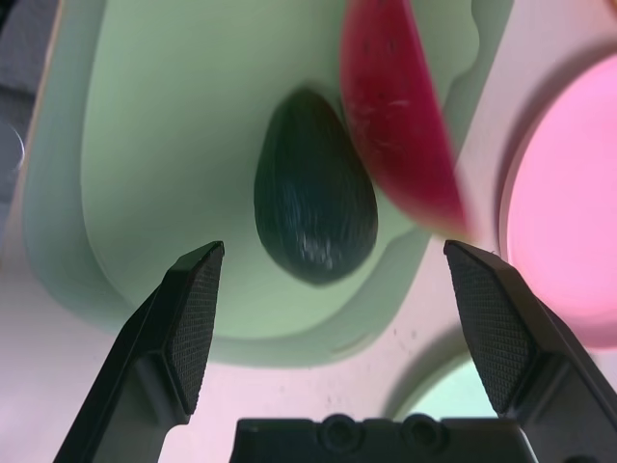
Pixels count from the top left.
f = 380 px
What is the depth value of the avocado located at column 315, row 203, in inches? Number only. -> 7.1
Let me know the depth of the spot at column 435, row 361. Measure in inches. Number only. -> 9.6
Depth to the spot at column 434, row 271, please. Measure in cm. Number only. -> 23.5
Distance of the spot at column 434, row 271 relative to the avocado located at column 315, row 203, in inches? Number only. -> 4.0
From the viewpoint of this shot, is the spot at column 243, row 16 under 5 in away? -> No
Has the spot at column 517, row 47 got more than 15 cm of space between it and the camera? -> Yes
